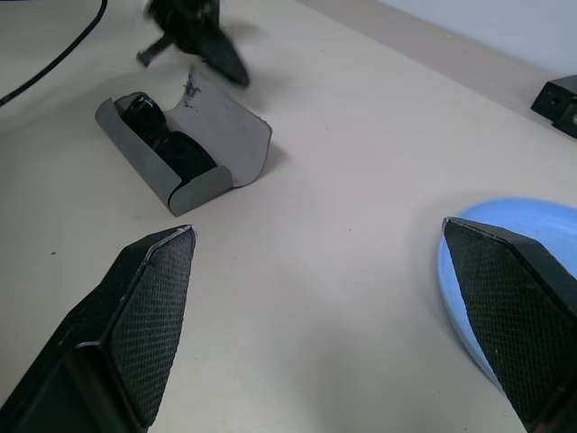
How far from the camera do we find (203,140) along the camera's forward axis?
0.348 metres

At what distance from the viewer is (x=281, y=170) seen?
12.93 inches

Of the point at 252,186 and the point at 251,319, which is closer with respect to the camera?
the point at 251,319

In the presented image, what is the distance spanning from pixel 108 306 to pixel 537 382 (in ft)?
0.255

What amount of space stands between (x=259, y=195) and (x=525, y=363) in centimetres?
24.9

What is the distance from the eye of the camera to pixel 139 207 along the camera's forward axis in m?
0.281

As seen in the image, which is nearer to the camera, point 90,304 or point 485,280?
point 90,304

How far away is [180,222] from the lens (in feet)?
0.899

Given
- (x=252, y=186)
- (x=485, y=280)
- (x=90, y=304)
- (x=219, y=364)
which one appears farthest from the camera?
(x=252, y=186)

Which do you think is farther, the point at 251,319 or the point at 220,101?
the point at 220,101

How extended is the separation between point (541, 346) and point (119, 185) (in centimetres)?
30.3

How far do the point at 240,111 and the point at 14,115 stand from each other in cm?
22.7

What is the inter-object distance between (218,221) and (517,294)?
231 millimetres

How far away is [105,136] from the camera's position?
0.343 metres

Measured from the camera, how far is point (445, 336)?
8.83 inches

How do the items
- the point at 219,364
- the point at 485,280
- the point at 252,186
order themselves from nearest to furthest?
the point at 485,280
the point at 219,364
the point at 252,186

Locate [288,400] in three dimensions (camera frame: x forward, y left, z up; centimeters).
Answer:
(19.1, -0.2, -10.0)

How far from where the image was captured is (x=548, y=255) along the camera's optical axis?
2.78 inches

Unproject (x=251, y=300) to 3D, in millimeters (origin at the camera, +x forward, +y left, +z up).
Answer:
(232, 22, -55)

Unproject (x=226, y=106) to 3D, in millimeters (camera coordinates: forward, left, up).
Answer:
(350, 58, 108)

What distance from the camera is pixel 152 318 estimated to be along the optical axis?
0.070 meters

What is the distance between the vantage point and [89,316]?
0.059 m

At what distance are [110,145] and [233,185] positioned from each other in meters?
0.131
